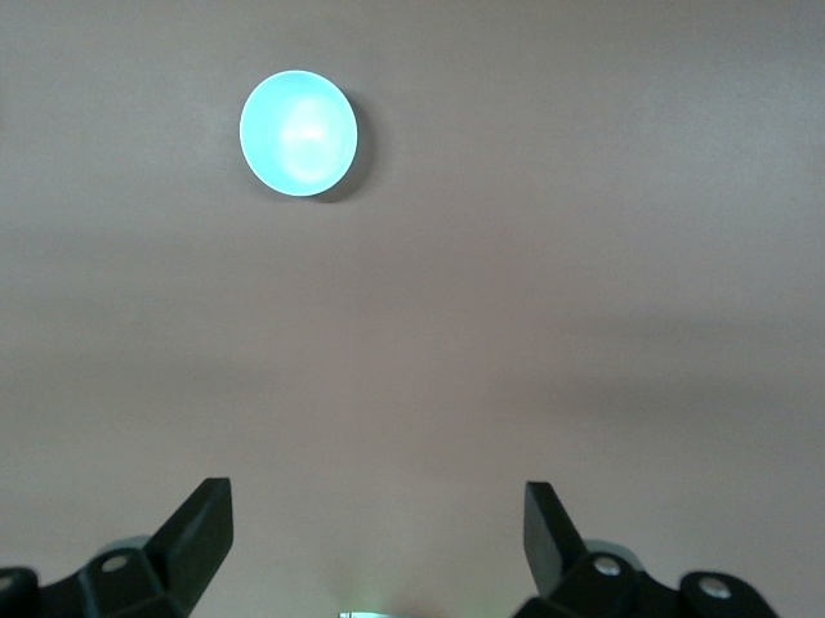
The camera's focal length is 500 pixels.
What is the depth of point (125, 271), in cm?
58.7
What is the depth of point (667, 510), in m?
0.608
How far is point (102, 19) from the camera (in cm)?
52.6
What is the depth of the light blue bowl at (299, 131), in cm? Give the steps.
Actual span ≈ 12.1 cm
Edge pixels: (298, 71), (298, 195)
Span in the image = 195 − 71 = 124 px
Depth = focal length × actual span ÷ span in the image = 500 × 12.1 ÷ 124 = 48.8 cm
